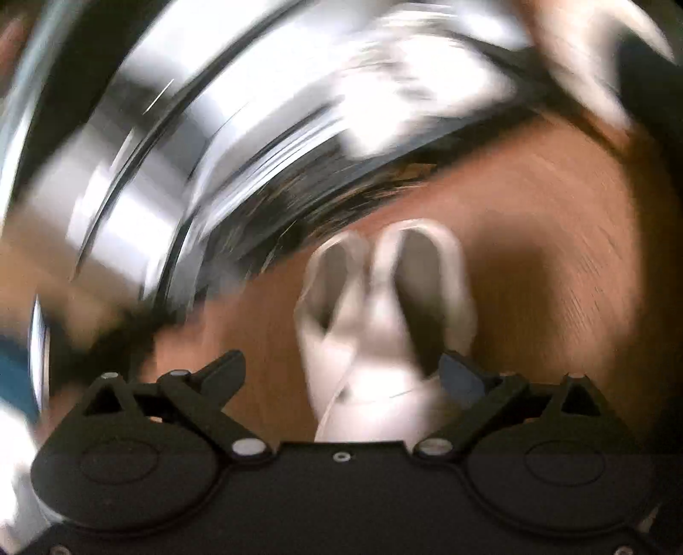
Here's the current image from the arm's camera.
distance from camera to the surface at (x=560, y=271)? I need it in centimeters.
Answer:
Estimated at 20.4 cm.
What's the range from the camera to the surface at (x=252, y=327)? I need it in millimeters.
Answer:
416 mm from the camera.
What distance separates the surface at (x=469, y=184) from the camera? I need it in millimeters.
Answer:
I'd say 301 mm.
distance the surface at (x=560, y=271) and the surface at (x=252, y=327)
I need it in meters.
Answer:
It comes to 0.368 m.
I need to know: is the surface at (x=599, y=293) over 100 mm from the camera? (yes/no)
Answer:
Yes.
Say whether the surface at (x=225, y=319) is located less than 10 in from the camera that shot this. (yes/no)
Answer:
No.
